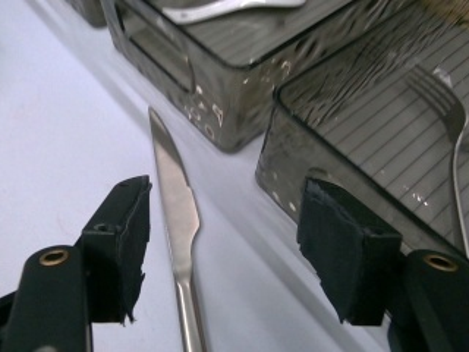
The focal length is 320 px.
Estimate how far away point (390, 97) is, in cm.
23.3
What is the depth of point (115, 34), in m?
0.245
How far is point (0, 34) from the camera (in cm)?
28.8
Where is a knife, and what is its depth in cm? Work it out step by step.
Position in the image: (176, 220)
Endpoints: (167, 231), (200, 226)
Size in the image = √((200 - 167)² + (231 - 226)²) = 33 px
Physical size ≈ 2.0 cm
Depth = focal length × physical size / size in the image = 320 × 2.0 / 33 = 19.4 cm
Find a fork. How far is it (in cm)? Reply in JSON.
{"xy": [455, 140], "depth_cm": 21.3}
